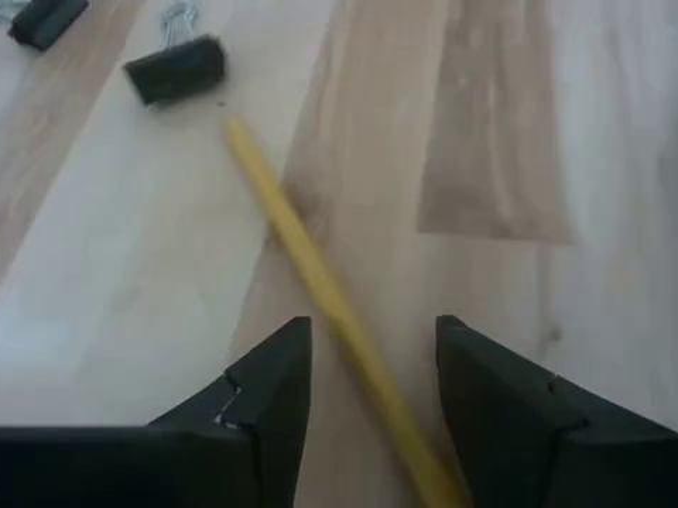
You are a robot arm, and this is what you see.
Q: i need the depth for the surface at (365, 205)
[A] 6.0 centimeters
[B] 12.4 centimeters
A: [B]
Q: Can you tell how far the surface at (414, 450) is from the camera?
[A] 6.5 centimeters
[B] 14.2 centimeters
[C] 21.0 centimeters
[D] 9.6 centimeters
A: [D]
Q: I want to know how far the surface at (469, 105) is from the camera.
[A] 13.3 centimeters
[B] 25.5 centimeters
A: [A]
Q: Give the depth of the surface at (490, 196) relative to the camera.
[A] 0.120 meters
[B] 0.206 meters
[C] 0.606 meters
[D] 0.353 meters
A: [A]
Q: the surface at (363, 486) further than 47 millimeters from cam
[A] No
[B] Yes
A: [B]
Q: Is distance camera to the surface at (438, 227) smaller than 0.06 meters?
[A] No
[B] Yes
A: [A]
